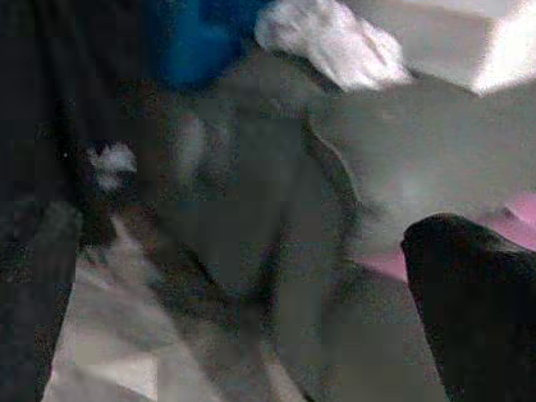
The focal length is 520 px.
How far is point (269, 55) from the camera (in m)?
0.83
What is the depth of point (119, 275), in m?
1.15
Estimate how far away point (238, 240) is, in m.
0.96
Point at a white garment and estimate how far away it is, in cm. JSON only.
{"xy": [305, 23], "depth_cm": 79.7}
